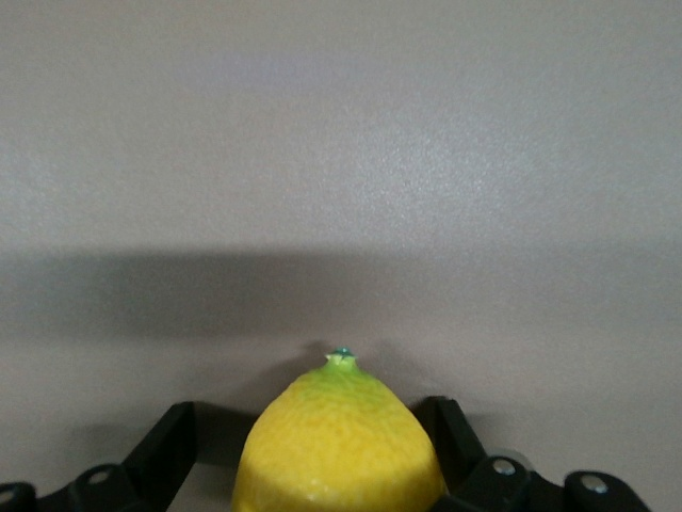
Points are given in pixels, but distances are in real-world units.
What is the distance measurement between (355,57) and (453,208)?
0.060 metres

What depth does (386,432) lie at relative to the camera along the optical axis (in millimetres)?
109

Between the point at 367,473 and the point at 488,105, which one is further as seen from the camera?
the point at 488,105

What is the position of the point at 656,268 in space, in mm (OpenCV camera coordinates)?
(109, 4, 142)

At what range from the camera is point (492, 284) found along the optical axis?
0.462ft

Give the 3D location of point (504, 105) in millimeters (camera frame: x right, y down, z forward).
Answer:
(54, -51, 137)

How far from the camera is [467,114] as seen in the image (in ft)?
0.450

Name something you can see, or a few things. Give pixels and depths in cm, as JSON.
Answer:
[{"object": "lemon", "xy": [339, 448], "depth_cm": 10.3}]

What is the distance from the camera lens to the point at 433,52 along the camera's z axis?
0.445 feet

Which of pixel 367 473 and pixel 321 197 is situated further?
pixel 321 197

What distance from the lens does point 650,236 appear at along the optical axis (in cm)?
14.1

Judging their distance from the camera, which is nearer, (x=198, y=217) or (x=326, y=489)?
(x=326, y=489)

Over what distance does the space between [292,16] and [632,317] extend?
15.4 centimetres

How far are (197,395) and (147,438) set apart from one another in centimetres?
2.1

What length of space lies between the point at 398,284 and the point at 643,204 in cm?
8.9

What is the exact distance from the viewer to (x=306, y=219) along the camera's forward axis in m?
0.138

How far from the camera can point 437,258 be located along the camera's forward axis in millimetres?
140

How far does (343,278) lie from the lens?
0.458 ft
